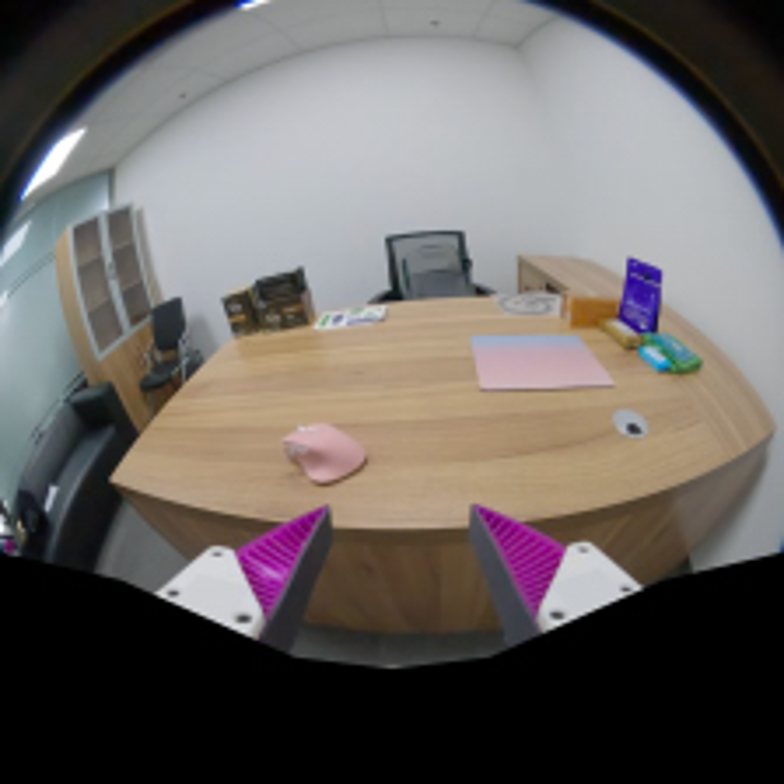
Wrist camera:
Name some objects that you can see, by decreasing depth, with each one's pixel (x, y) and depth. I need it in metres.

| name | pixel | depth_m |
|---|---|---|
| black chair | [169, 358] | 2.271 |
| black chair | [421, 264] | 1.431 |
| wooden cabinet | [568, 278] | 1.047 |
| black box | [239, 306] | 0.856 |
| black box | [278, 302] | 0.833 |
| orange box | [579, 309] | 0.626 |
| pink and blue mat | [502, 362] | 0.552 |
| pink computer mouse | [323, 453] | 0.383 |

